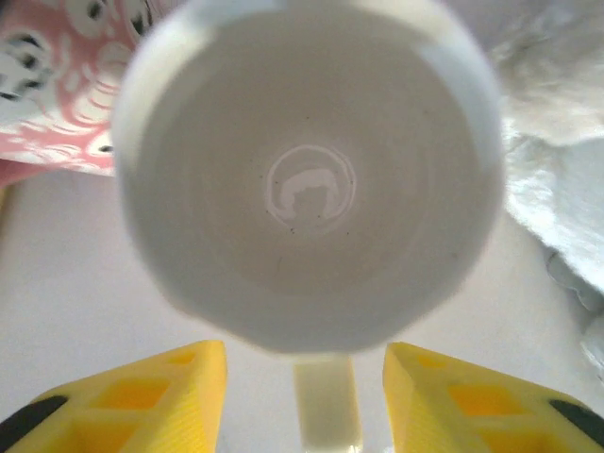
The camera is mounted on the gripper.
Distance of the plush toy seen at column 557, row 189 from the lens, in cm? Somewhere near 13.8 cm.
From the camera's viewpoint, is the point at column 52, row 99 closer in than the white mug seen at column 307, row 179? Yes.
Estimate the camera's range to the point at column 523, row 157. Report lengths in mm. I'd estimate 144 mm.
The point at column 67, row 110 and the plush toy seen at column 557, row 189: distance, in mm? Just about 168 mm.
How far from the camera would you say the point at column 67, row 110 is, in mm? It's about 104 mm away.
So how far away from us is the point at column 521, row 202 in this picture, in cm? It's roughly 16.0 cm from the lens.
